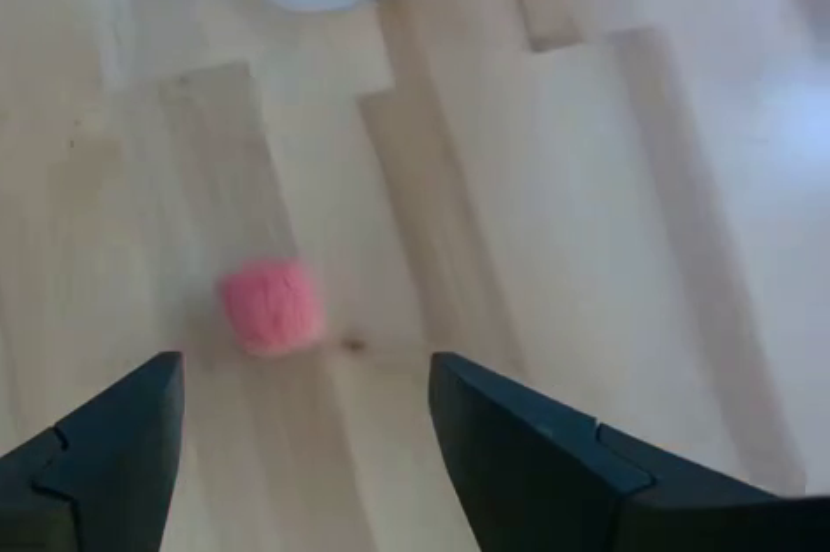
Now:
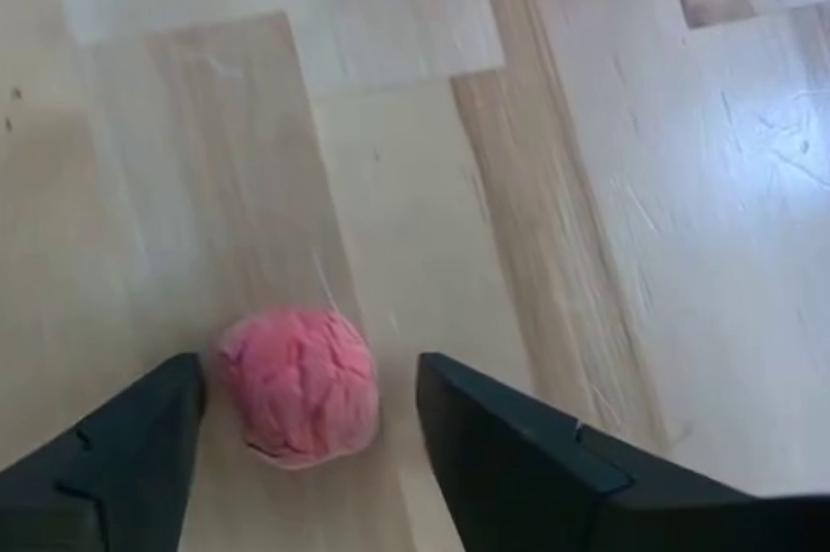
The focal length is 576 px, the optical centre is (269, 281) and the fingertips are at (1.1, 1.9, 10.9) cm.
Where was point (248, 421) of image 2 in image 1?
[235, 328]
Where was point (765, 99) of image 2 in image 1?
[590, 103]
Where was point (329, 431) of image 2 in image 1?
[284, 328]
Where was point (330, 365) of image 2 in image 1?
[284, 288]
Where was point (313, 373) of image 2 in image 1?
[274, 294]
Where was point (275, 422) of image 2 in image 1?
[251, 328]
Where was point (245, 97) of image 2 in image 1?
[219, 119]
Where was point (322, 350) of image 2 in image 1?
[272, 282]
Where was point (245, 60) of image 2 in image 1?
[219, 94]
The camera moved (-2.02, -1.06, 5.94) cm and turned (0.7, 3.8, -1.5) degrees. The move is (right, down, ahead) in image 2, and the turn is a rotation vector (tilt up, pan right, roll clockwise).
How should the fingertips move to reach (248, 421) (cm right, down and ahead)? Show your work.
Match in image 1: (235, 328)
Lens distortion: small
With the camera's turn undone = (235, 328) rotated by (-0.7, -3.8, 1.5) degrees = (195, 334)
Parallax in y = 334 − 421 = -87 px
Pixels from centre = 334 − 281 = 53 px
Depth = (focal length × move down − pixels from centre × move ahead) / parallax = (576 × (-1.06) − 53 × 5.94) / (-87) = (-610.56 − 314.82) / (-87) = -925.38 / (-87) = 10.6 cm
Right of the camera = (x − centre x) × depth / focal length = (248 − 269) × 10.6 / 576 = -0.4 cm
Down from the camera = (y − centre y) × depth / focal length = (421 − 281) × 10.6 / 576 = 2.6 cm
Offset = (right, down, depth) − fingertips = (-0.4, 2.6, 10.6) − (1.1, 1.9, 10.9) = (-1.5, 0.7, -0.3) cm
Is that point where the fingertips would close? yes
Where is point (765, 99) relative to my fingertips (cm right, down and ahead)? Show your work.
Match in image 1: (590, 103)
Lens distortion: small
With the camera's turn undone = (590, 103) rotated by (-0.7, -3.8, 1.5) degrees = (545, 124)
Parallax in x = 545 − 765 = -220 px
Pixels from centre = 545 − 269 = 276 px
Depth = (focal length × move right − pixels from centre × move ahead) / parallax = (576 × (-2.02) − 276 × 5.94) / (-220) = (-1163.52 − 1639.44) / (-220) = -2802.96 / (-220) = 12.7 cm
Right of the camera ≈ 11.1 cm
Down from the camera ≈ -4.1 cm
Offset = (right, down, depth) − fingertips = (11.1, -4.1, 12.7) − (1.1, 1.9, 10.9) = (10.0, -6.0, 1.8) cm
Is that point where the fingertips would close? no
